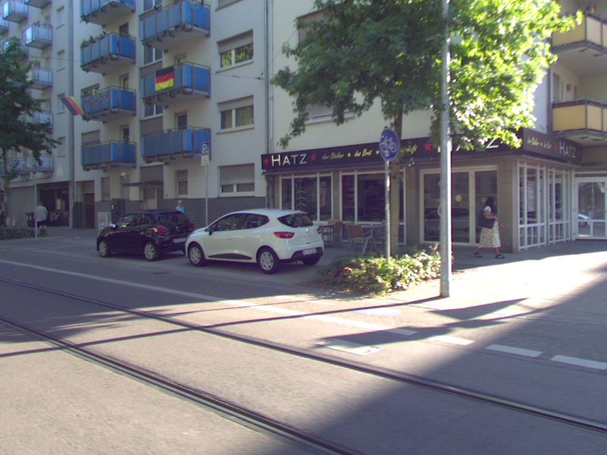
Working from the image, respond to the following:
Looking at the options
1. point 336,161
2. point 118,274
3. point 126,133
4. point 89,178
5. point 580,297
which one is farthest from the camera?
point 89,178

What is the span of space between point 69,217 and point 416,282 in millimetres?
29048

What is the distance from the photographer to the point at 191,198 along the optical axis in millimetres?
24150

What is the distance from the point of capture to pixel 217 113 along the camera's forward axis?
22.8 meters

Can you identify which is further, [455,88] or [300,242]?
[300,242]

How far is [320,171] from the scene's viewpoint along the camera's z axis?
18.5 meters

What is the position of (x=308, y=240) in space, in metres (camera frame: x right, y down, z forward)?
(0.10, 0.28, 11.99)

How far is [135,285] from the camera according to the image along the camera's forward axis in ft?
35.5

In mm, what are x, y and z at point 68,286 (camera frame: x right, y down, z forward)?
(-4877, 1182, 10652)

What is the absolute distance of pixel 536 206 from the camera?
15.7 m

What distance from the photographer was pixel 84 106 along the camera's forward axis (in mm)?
28380

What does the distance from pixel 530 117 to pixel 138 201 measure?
2133 centimetres

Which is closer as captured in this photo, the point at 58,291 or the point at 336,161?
the point at 58,291

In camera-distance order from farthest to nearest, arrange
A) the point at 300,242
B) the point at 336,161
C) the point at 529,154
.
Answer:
the point at 336,161 > the point at 529,154 > the point at 300,242

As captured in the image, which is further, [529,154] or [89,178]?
[89,178]

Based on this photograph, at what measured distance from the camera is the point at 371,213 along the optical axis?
21.0 metres

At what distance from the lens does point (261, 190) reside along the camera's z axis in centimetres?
2091

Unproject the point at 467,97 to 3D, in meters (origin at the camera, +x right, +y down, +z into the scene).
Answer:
(2.90, -2.24, 8.94)

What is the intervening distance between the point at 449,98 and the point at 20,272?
11442 millimetres

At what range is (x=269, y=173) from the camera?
20.6 m

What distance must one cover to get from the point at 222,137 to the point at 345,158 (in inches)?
289

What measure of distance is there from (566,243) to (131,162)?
21047 mm

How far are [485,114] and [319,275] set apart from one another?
498 centimetres
